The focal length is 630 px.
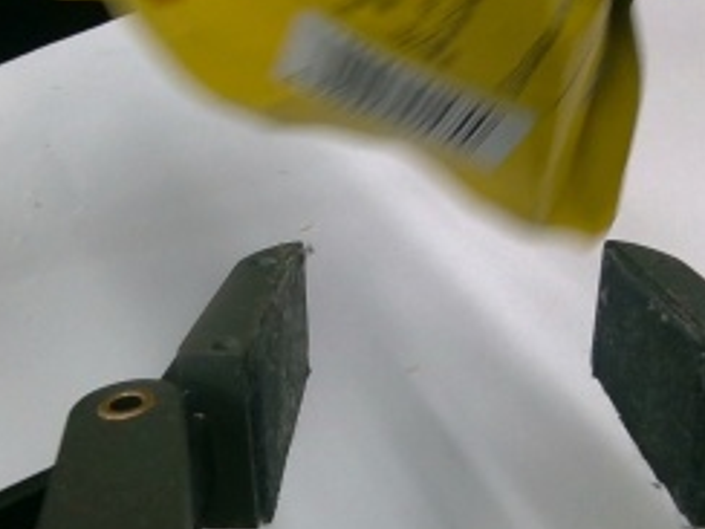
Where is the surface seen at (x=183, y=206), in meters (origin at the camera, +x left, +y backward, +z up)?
(0.064, -0.248, 0.022)

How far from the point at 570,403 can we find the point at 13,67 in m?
0.33

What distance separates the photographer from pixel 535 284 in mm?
194

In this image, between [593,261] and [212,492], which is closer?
[212,492]

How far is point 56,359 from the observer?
212mm

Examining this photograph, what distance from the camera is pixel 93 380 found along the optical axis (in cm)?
20.4

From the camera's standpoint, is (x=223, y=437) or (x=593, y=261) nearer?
(x=223, y=437)

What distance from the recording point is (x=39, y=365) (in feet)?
0.69

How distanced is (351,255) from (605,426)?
98 mm

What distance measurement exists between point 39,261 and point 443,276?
151mm

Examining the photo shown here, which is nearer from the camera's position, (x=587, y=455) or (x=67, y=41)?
(x=587, y=455)

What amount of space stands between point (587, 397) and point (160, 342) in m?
0.13

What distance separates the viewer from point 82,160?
0.915 ft

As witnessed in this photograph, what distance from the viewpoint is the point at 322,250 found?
0.22 meters

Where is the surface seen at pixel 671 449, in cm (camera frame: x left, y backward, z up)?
(-4.1, -7.8, -2.4)

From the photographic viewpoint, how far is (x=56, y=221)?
0.26 metres

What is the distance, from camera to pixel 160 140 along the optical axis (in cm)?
27.8
